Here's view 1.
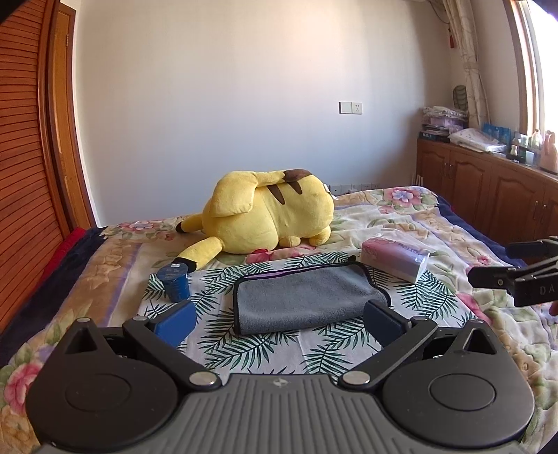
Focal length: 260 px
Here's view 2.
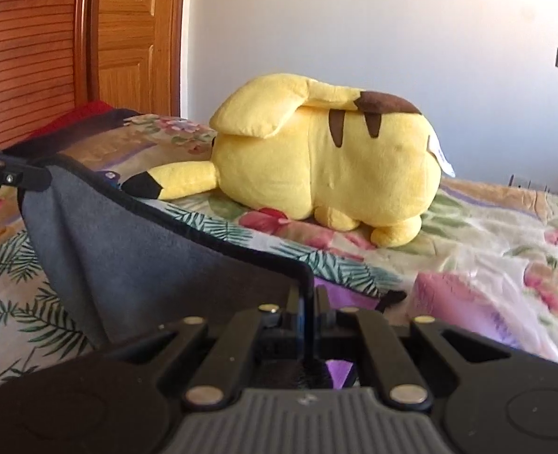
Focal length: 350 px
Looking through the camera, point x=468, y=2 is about 38.2 in away.
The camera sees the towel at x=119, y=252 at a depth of 6.9 in.
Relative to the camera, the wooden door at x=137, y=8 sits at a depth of 50.2 in.
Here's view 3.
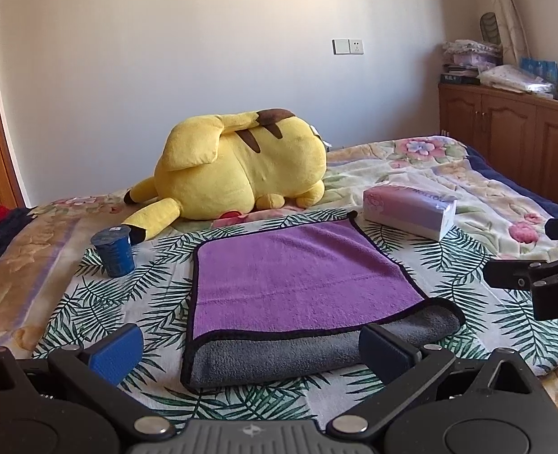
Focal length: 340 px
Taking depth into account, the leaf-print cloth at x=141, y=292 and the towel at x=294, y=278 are 8.3 in apart.
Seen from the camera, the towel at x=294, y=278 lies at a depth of 16.8 in.
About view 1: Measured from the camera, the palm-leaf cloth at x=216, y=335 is 16.2 in away.
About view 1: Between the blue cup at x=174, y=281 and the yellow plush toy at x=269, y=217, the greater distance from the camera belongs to the yellow plush toy.
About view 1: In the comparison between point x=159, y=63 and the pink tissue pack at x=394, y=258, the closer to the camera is the pink tissue pack at x=394, y=258.
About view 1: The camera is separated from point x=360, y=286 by 19.0 in.
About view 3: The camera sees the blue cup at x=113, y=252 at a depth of 17.7 in.
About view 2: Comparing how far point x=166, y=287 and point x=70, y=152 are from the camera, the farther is point x=70, y=152.
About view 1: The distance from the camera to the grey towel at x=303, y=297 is 19.0 in.
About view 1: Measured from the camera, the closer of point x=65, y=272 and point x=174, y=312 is point x=174, y=312.
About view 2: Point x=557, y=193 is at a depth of 43.0 in.
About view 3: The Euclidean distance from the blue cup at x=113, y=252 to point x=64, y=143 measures 54.1 in.
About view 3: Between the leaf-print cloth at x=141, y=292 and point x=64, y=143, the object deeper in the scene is point x=64, y=143.
